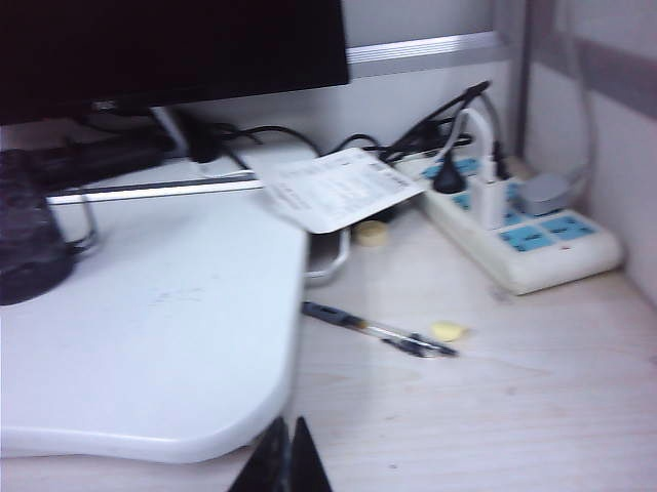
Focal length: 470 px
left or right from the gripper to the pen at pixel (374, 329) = Right.
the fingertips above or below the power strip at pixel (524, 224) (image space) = Below.
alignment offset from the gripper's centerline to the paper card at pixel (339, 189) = Right by 6 millimetres; down by 112 millimetres.
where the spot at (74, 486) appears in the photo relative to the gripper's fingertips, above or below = Below.
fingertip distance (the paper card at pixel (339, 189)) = 376 millimetres.
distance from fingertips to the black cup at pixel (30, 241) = 343 millimetres.
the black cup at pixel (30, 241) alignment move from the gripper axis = Left by 226 millimetres; down by 102 millimetres.
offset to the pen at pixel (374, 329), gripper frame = Right by 36 millimetres; down by 170 millimetres; forward by 219 millimetres.
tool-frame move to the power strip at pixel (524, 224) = Right by 174 millimetres; down by 125 millimetres; forward by 313 millimetres.
